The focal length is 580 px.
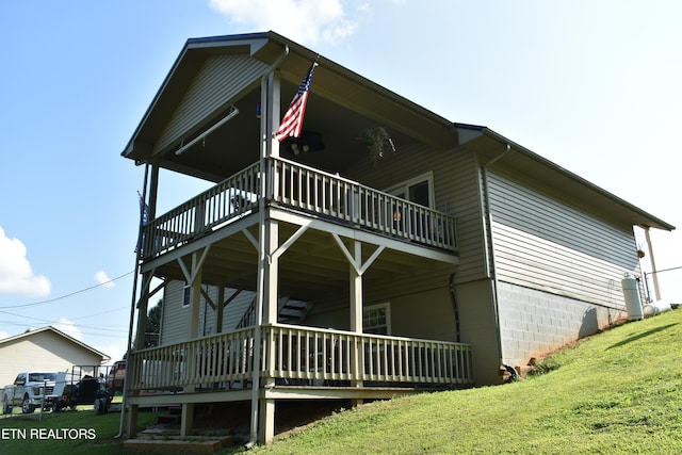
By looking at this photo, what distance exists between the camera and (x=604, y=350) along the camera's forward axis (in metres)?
12.5

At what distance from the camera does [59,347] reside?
43594 millimetres

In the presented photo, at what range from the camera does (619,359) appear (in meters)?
10.6

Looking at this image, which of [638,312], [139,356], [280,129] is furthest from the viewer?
[638,312]

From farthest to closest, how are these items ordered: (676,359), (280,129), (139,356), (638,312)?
1. (638,312)
2. (139,356)
3. (280,129)
4. (676,359)

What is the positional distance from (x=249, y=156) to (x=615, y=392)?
464 inches

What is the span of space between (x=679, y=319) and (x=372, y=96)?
8722 mm

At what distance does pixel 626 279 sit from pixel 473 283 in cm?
599

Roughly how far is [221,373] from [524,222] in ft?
28.8

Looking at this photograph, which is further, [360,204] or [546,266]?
[546,266]

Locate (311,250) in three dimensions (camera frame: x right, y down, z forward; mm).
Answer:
(-651, 521, 12969)

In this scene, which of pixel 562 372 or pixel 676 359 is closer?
pixel 676 359

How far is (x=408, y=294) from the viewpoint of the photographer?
49.8 ft

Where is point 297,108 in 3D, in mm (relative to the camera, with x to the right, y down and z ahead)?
(-834, -2306, 11273)

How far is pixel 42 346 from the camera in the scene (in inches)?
1689

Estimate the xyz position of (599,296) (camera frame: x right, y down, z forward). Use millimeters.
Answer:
(7750, 2077, 17500)

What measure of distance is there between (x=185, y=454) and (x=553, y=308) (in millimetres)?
9889

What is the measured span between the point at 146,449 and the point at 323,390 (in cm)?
377

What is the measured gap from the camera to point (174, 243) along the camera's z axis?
13.9 m

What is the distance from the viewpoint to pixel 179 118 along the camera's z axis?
1542cm

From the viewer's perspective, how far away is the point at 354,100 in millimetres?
13297

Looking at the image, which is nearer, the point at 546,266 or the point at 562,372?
the point at 562,372

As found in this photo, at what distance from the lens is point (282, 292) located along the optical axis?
16953mm
